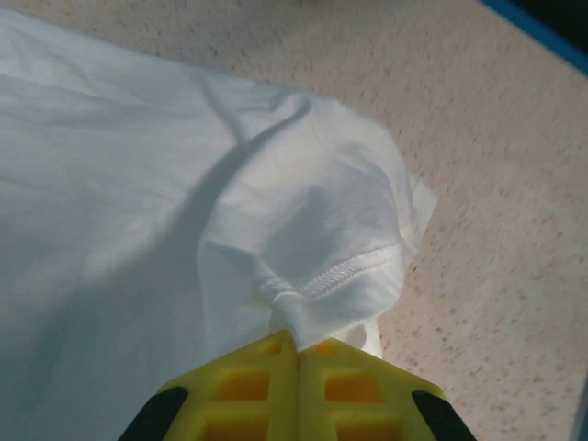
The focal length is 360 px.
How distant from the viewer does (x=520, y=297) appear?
0.820 feet

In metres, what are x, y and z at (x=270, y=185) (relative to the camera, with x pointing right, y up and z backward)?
(-0.013, 0.020, -0.204)

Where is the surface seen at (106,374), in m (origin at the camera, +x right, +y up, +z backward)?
(-0.093, -0.076, -0.175)

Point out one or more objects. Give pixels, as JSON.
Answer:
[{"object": "t-shirt", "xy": [349, 271]}]

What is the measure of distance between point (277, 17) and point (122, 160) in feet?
0.639

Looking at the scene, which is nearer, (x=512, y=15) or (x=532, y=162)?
(x=532, y=162)

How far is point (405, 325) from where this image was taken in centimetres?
22.2

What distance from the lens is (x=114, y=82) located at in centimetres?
25.1

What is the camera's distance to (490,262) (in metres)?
0.257

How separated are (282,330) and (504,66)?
40.3 cm

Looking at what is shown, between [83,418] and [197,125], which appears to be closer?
[83,418]

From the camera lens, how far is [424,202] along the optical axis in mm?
267

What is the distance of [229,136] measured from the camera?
0.796ft

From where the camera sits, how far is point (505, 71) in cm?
36.5

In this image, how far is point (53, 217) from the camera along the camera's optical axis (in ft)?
0.662

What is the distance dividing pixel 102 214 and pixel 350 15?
0.292 metres

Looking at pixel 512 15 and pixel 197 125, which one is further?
pixel 512 15

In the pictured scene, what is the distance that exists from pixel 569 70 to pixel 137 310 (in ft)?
1.604
